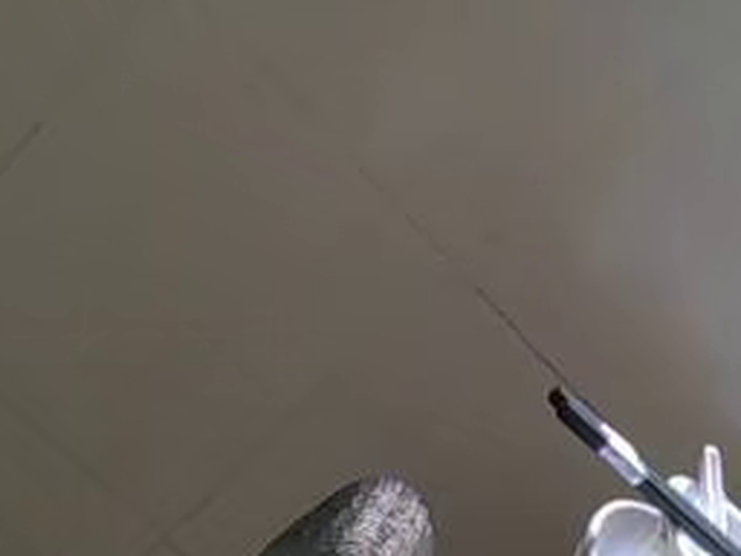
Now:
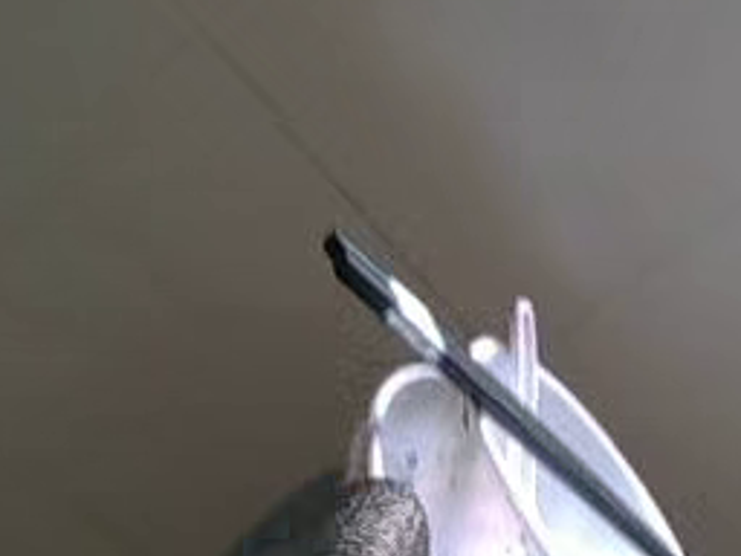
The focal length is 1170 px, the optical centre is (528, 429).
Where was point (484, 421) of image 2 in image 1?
[681, 537]
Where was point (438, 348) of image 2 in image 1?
[641, 474]
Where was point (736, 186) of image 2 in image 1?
out of view
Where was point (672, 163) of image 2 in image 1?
out of view
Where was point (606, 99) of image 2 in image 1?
out of view
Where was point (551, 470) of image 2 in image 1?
out of view
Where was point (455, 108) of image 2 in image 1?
[643, 294]
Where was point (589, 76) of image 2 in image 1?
out of view
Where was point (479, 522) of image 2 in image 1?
out of view
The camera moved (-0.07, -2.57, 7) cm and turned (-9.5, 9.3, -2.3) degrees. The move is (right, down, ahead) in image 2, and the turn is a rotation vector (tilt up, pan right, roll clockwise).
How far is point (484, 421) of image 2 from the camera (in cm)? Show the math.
Match in image 1: (681, 537)
Lens distortion: small
Without the rotation = (681, 537) rotated by (9.5, -9.3, 2.3) degrees = (489, 344)
Disparity in y = 344 - 421 = -77 px
Pixels from centre = 344 - 429 = -85 px
Depth = (focal length · move down - pixels from centre · move ahead) / disparity = (1170 · (-2.57) - (-85) · 7) / (-77) = (-3006.9 - (-595)) / (-77) = -2411.9 / (-77) = 31.3 cm
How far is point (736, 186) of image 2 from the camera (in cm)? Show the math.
Match in image 1: out of view, so can't triangulate
Estimated depth ≈ 50.3 cm
